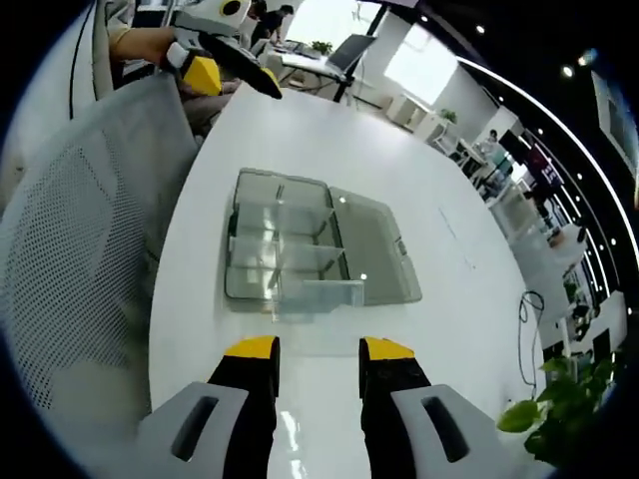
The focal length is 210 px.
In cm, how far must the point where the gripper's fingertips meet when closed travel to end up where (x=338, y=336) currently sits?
9.7

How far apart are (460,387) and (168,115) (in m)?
0.605

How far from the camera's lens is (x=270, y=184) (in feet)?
0.843

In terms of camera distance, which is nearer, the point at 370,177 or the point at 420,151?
the point at 370,177

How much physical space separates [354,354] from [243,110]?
1.790 ft

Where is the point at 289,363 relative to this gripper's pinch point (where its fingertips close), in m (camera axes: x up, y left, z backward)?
(-0.053, 0.034, -0.053)

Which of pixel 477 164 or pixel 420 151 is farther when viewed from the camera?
pixel 477 164

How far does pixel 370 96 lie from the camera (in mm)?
3858

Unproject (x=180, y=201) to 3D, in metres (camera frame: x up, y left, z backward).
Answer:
(0.055, 0.181, -0.226)

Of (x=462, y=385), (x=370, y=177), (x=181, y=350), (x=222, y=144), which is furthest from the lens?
(x=370, y=177)

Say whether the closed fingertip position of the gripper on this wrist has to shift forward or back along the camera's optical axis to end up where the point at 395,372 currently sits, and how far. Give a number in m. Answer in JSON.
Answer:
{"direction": "back", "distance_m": 0.056}

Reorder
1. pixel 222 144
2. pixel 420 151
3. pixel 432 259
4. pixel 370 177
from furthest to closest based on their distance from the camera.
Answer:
pixel 420 151 → pixel 370 177 → pixel 432 259 → pixel 222 144

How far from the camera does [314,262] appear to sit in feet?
0.761

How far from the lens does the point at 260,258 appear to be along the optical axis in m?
0.210

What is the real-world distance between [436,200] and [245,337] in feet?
1.863

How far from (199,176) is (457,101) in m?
6.113

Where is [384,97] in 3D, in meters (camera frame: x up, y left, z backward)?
(3.394, -1.495, -3.855)

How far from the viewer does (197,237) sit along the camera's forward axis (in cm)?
21.2

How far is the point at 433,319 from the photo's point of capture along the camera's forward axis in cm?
27.6

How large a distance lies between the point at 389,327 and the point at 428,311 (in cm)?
8.8

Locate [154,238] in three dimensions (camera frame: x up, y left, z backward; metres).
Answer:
(0.007, 0.202, -0.199)

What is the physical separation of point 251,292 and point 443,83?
5.889 meters

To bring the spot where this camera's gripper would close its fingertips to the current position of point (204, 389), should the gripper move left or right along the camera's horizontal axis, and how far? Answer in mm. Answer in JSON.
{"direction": "left", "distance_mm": 44}

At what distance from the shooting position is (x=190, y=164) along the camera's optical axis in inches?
10.98

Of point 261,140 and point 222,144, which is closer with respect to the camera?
point 222,144

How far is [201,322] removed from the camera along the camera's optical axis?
16.7 centimetres

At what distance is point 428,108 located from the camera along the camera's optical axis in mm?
3923
